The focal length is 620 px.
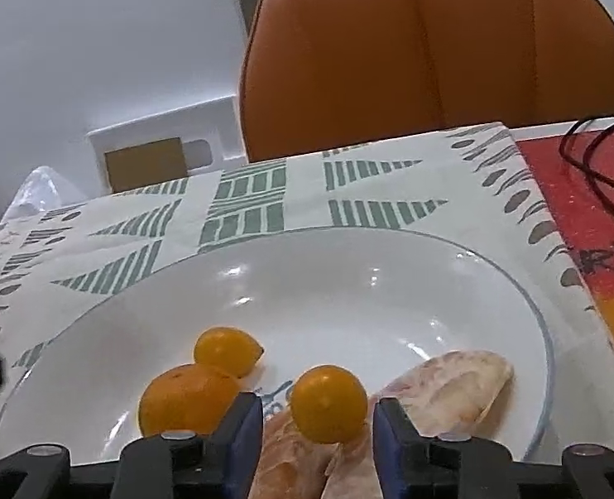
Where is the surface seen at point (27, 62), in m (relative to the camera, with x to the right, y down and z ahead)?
(-0.852, -0.573, 1.691)

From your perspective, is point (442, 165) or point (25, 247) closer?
point (442, 165)

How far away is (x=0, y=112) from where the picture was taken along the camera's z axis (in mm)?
1765

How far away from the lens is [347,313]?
10.96 inches

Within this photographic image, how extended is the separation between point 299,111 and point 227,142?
3.645 ft

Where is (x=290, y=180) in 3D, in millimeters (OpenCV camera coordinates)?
(-12, -53, 477)

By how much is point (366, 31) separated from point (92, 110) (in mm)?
1275

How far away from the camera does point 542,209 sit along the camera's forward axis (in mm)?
308

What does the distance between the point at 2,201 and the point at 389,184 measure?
6.032 feet

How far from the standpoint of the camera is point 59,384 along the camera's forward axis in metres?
0.25

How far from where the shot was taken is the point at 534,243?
288mm

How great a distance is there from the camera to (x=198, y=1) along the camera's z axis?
1609 millimetres

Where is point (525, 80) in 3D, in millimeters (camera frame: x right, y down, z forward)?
(272, -212, 721)

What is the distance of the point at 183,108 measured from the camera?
1.73m

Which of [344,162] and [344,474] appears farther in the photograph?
[344,162]

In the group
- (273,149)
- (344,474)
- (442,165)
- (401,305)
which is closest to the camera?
(344,474)

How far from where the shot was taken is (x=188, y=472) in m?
0.09

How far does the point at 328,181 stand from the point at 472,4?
412 mm

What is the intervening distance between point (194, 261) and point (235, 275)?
0.075 ft

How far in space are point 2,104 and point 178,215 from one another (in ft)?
5.32

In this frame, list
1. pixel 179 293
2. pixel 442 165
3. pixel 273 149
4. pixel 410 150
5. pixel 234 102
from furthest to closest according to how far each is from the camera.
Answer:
pixel 234 102
pixel 273 149
pixel 410 150
pixel 442 165
pixel 179 293

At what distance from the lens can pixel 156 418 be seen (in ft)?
0.70

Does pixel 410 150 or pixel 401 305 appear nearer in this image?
pixel 401 305
